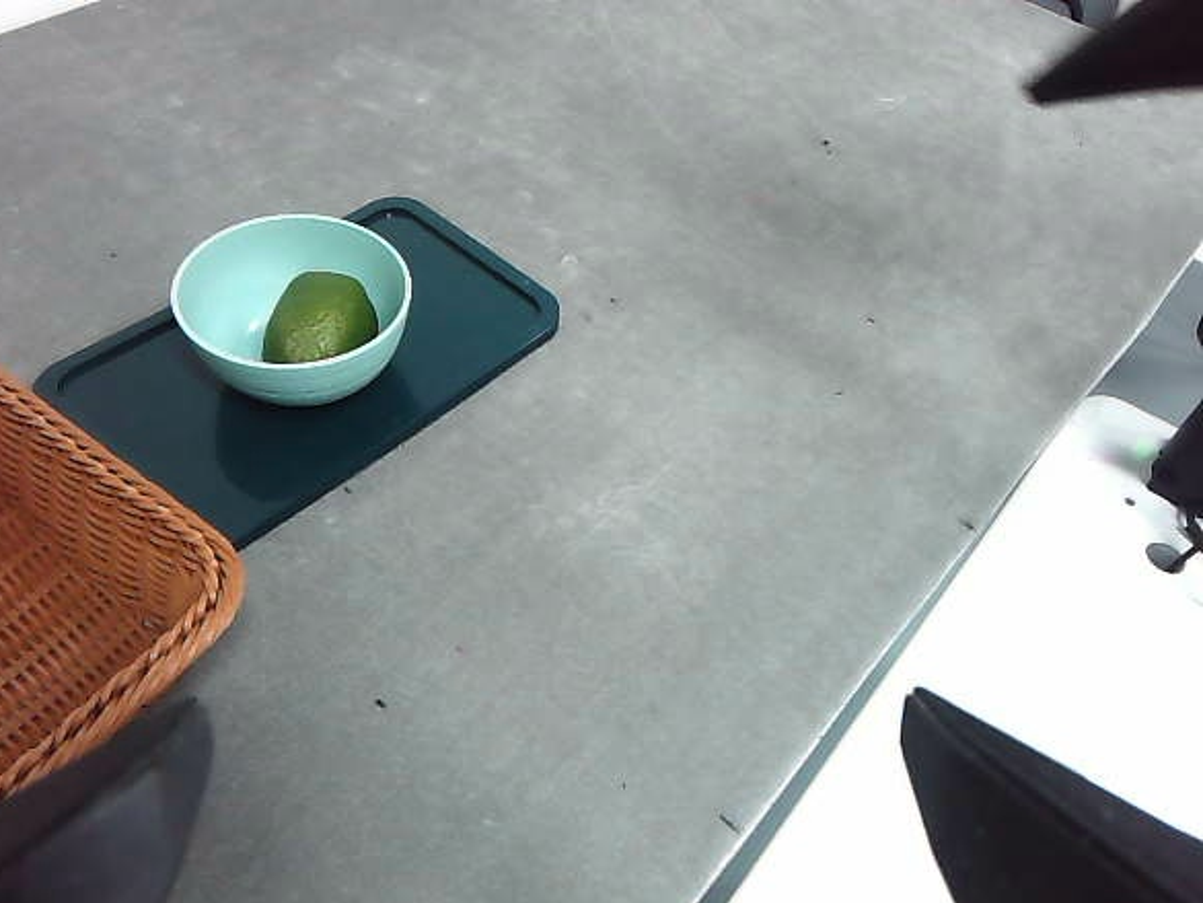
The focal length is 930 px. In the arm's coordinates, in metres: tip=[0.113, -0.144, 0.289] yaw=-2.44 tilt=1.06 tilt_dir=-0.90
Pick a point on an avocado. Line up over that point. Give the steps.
Avocado: at (321, 313)
Where the gripper would land: below the picture
Error right in the picture ~ -0.119 m
Error up in the picture ~ 0.347 m
Picture right, in the arm's axes = (cos(yaw), sin(yaw)) = (cos(-2.44), sin(-2.44)) = (-0.764, -0.645)
Picture up, in the arm's axes = (-sin(yaw), cos(yaw)) = (0.645, -0.764)
Move = error right * picture right + error up * picture up = -0.119 * (-0.764, -0.645) + 0.347 * (0.645, -0.764) = (0.315, -0.188) m
New position = tip + move = (0.113, -0.144) + (0.315, -0.188) = (0.428, -0.332) m
Distance to move = sqrt(0.315**2 + (-0.188)**2) = 0.367 m
Lined up before moving (within 0.02 m)? 0.367 >= 0.02, so no
